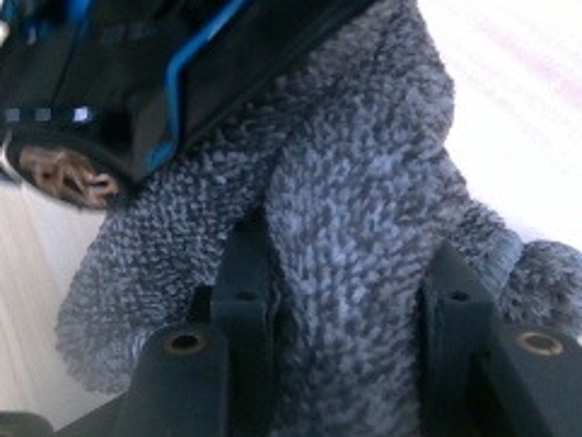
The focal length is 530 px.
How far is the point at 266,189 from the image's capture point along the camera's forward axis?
3.62 inches

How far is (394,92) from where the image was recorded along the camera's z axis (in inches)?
3.28

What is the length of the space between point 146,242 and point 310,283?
0.114ft

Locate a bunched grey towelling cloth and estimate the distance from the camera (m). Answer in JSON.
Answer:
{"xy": [341, 228], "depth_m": 0.080}

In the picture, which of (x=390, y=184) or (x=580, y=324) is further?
(x=580, y=324)

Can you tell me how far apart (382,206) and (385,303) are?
1.4 cm

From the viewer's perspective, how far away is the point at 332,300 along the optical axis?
3.07 inches

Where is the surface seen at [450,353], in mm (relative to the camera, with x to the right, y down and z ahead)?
(22, 19, 74)

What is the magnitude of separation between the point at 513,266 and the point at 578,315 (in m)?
0.017

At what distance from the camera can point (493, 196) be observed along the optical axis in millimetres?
160

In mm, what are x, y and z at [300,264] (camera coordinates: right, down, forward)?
(1, 7, 81)

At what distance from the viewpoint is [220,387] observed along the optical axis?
6.0cm

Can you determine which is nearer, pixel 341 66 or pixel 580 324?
pixel 341 66

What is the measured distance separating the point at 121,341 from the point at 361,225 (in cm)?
5.3

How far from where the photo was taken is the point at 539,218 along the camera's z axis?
153 mm

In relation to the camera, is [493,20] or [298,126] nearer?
[298,126]

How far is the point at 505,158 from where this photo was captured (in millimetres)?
164

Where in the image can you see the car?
(136,35)

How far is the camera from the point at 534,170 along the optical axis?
16.0 cm
